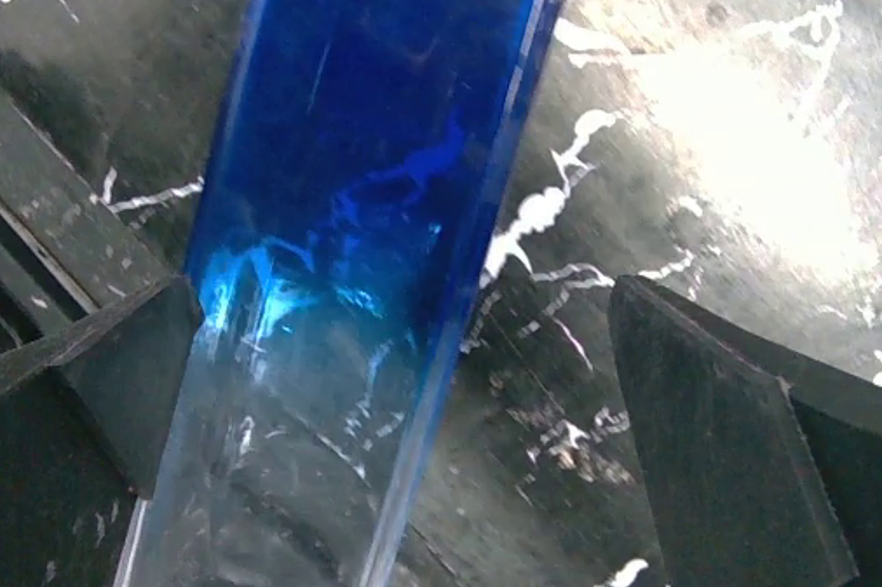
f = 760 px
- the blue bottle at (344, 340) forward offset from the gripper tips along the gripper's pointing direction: 2.4 cm
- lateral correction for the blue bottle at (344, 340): Left
